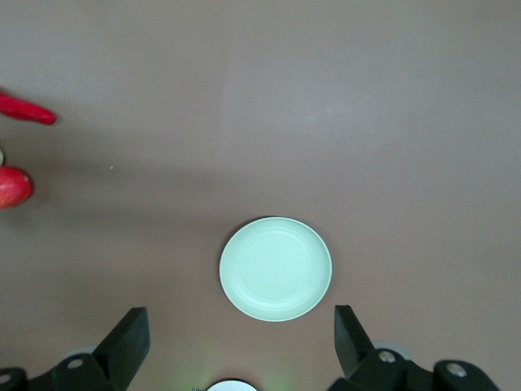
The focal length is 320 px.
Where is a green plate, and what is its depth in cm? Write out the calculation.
Location: (275, 268)
Opposite edges: (237, 307), (313, 231)
Apparent span = sqrt((313 - 237)^2 + (307 - 231)^2) = 107 px
Physical span ≈ 22.2 cm
Depth = focal length * physical span / apparent span = 320 * 22.2 / 107 = 66.4 cm
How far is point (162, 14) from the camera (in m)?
0.559
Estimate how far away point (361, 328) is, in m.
0.125
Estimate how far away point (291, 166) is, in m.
0.613
